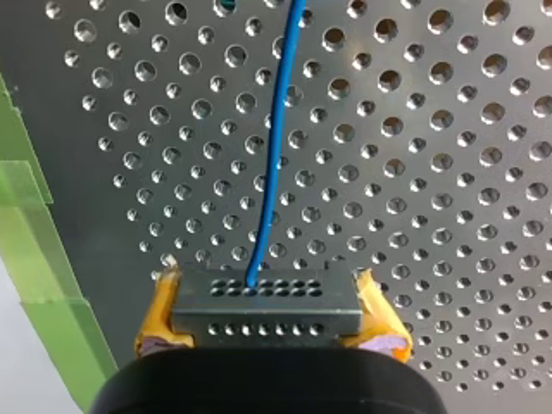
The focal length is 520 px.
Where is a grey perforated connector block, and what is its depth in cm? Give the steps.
Pixel: (301, 311)
Edges: (175, 306), (359, 306)
Size in pixels = 359 − 175 = 184 px
Real size ≈ 4.0 cm
Depth = focal length × real size ÷ size in pixels = 520 × 4.0 ÷ 184 = 11.3 cm
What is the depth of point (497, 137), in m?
0.22
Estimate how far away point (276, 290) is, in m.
0.12
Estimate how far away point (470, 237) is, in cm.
25.0
